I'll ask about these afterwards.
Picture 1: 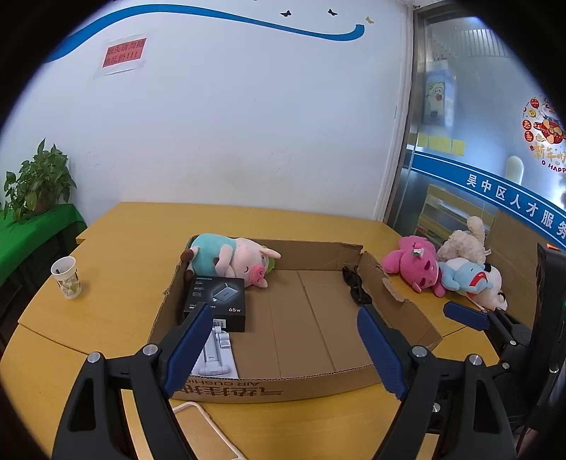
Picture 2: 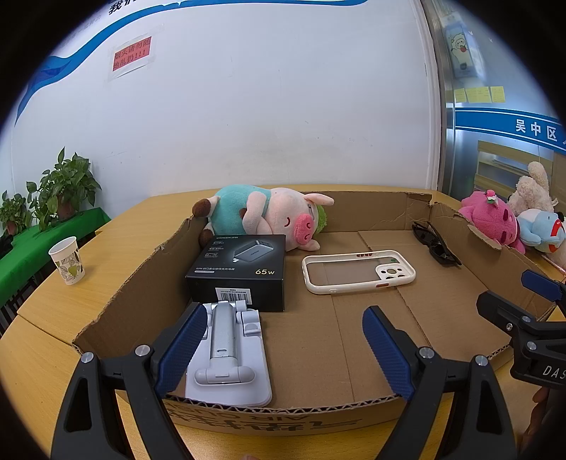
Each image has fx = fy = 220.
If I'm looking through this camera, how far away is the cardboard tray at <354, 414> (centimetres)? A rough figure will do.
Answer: 7
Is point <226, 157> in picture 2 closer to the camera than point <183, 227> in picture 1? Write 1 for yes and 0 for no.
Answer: 0
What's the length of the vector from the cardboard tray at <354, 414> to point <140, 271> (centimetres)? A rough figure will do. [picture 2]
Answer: 18
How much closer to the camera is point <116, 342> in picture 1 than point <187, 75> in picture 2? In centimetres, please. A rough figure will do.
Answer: 36
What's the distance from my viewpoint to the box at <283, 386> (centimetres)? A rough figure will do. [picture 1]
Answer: 21
